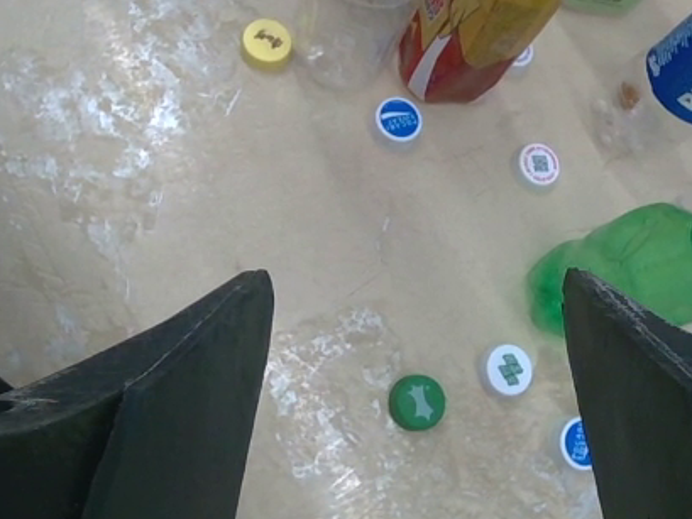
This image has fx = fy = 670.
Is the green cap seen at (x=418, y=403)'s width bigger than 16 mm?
Yes

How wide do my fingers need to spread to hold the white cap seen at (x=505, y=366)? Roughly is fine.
30 mm

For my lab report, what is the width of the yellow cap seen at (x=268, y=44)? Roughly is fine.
27 mm

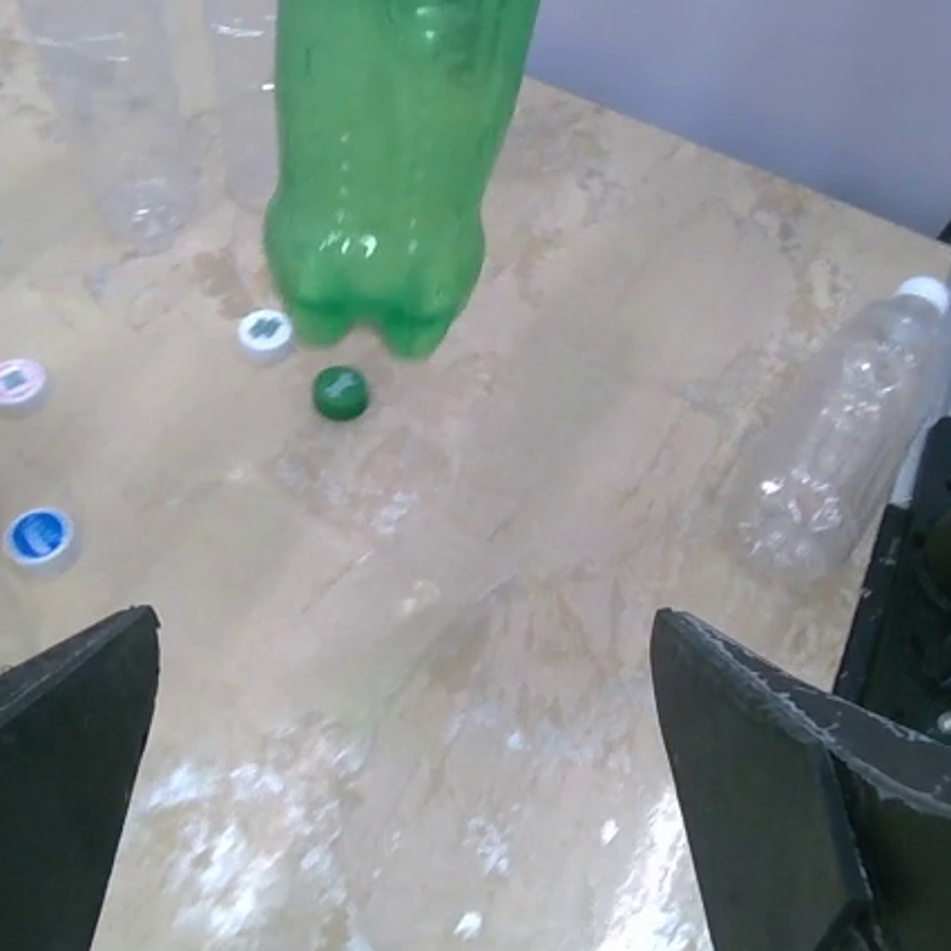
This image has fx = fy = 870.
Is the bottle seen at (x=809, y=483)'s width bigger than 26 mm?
Yes

